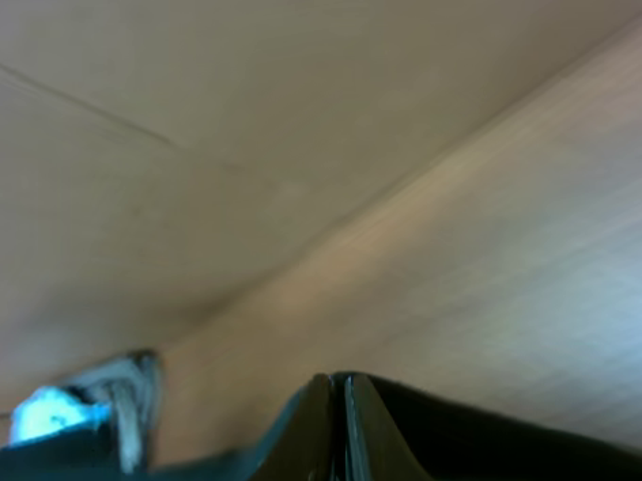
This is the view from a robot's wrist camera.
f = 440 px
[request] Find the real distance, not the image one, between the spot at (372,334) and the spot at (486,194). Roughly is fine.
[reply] 20 centimeters.
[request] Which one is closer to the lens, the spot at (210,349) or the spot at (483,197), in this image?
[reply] The spot at (483,197).
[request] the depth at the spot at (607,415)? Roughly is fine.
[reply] 32 centimeters.
